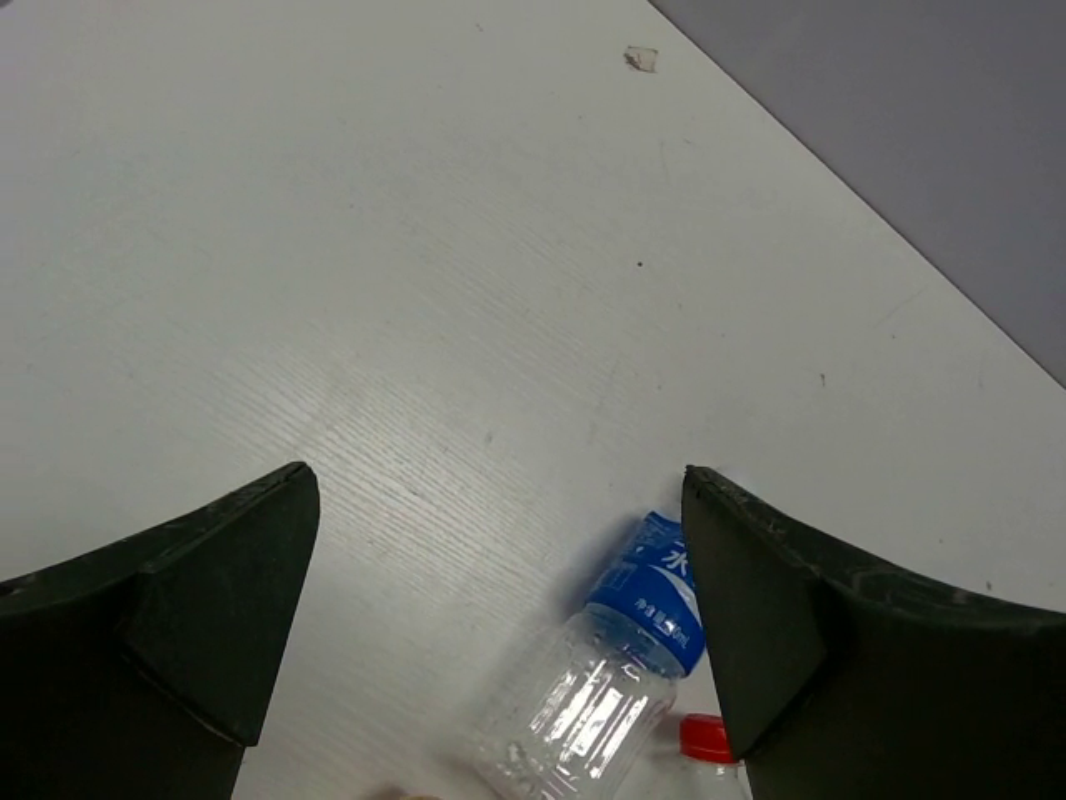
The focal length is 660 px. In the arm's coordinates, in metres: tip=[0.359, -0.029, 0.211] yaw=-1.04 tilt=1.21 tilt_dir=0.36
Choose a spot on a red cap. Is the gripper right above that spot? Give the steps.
Red cap: pixel (705, 742)
Going straight down, the gripper lands at: (347, 542)
Error right in the picture ≈ 0.178 m
Error up in the picture ≈ -0.096 m
Picture right, in the arm's axes = (cos(yaw), sin(yaw)) = (cos(-1.04), sin(-1.04)) = (0.506, -0.862)
Picture up, in the arm's axes = (-sin(yaw), cos(yaw)) = (0.862, 0.506)
Move = error right · picture right + error up · picture up = 0.178 · (0.506, -0.862) + (-0.096) · (0.862, 0.506) = (0.007, -0.202) m
New position = tip + move = (0.359, -0.029) + (0.007, -0.202) = (0.366, -0.231) m
Distance to move = √(0.007² + (-0.202)²) = 0.202 m
Lined up (within 0.02 m)? 0.202 ≥ 0.02, so no
